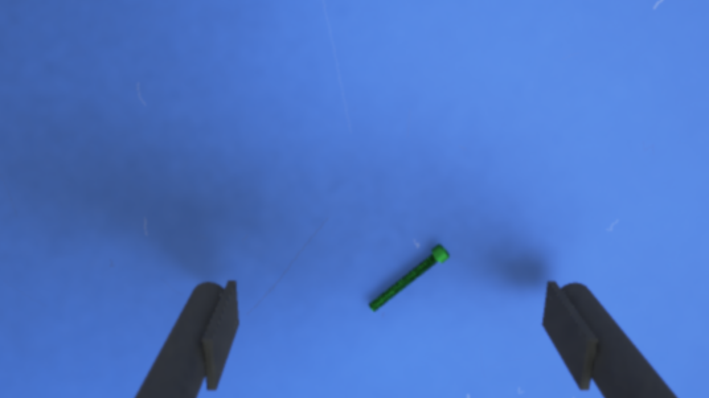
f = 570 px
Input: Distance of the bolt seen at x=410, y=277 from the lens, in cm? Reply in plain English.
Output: The bolt seen at x=410, y=277 lies at roughly 14.8 cm from the camera.
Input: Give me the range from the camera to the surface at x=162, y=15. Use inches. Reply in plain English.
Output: The camera sees the surface at x=162, y=15 at a depth of 5.1 in.
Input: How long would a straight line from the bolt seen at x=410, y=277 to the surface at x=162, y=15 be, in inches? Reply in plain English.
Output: Between the bolt seen at x=410, y=277 and the surface at x=162, y=15, the distance is 3.5 in.
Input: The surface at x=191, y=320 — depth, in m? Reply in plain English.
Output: Along the camera's viewing axis, the surface at x=191, y=320 is 0.120 m out.
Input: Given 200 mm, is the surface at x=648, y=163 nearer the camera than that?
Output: Yes.
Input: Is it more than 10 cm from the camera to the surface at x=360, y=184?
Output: Yes.
